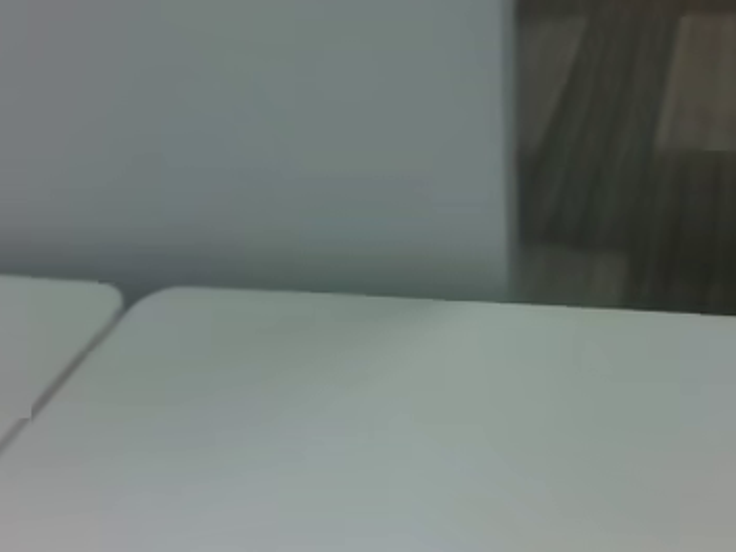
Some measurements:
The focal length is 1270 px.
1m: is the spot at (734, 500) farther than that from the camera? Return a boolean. False
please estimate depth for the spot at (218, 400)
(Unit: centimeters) Around 60.2cm
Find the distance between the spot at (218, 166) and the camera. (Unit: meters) Around 0.692m
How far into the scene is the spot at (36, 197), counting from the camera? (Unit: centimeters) Around 73.1cm
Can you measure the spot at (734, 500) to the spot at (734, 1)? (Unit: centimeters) Around 317.0cm
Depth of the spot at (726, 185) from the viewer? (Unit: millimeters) Around 2520mm
